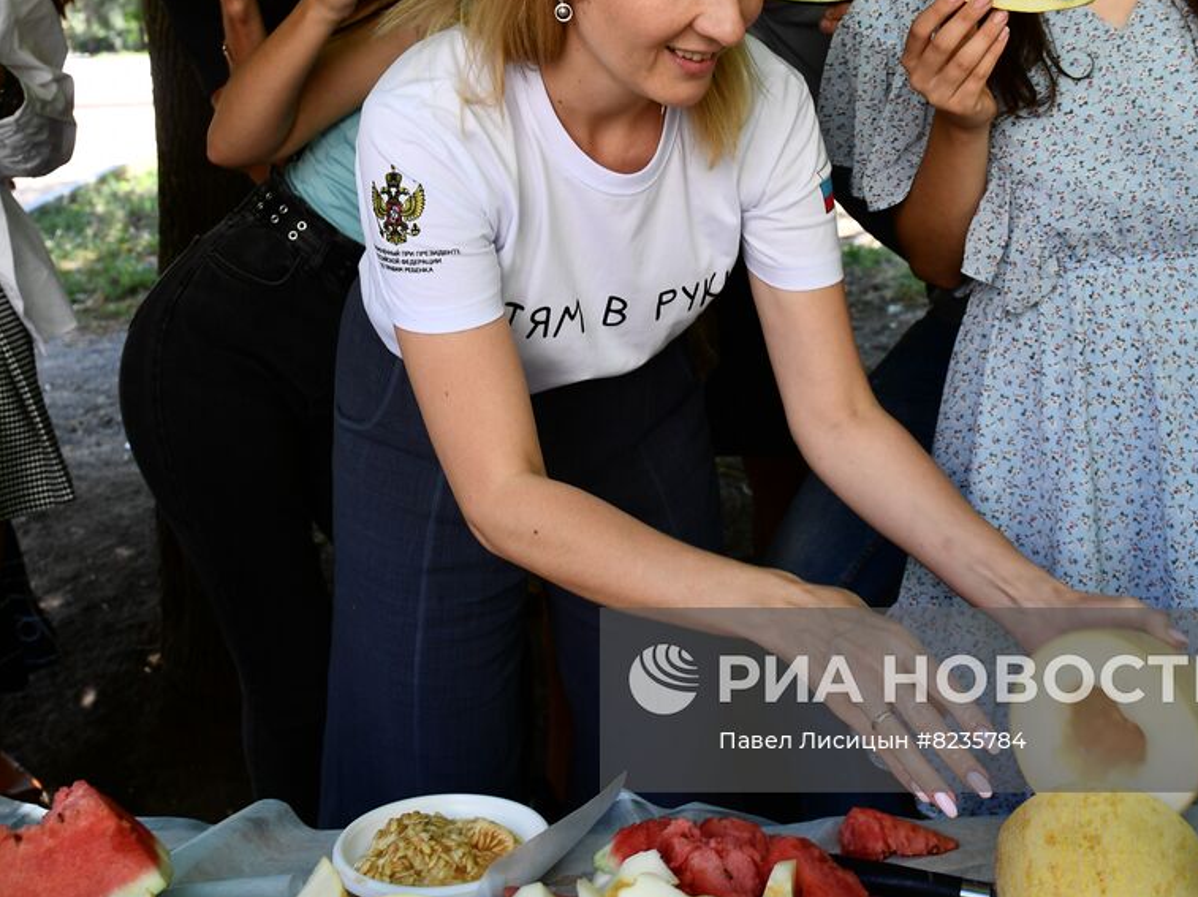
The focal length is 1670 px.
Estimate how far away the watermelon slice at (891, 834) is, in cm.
210.5
